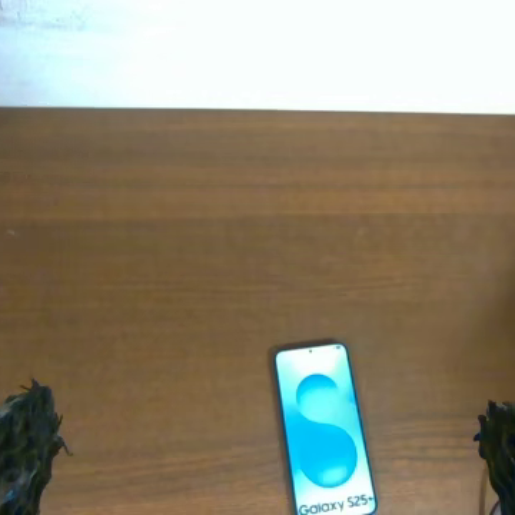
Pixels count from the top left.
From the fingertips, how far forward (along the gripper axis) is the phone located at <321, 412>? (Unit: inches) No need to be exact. 11in
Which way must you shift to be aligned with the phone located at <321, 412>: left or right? right
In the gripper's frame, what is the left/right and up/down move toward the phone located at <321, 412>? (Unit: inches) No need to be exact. right: 2in / down: 10in
